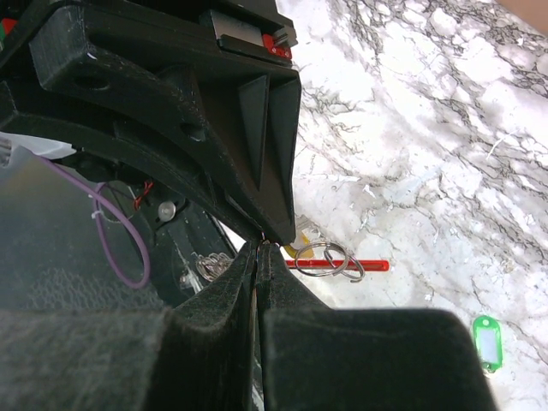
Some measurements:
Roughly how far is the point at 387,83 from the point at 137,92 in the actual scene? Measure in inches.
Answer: 15 inches
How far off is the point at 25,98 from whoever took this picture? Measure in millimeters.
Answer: 98 millimeters
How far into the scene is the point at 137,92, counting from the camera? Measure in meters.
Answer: 0.09 meters
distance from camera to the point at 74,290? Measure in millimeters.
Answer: 524 millimeters
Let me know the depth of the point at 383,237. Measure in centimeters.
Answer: 37 centimeters
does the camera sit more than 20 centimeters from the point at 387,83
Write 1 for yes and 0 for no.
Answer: 1
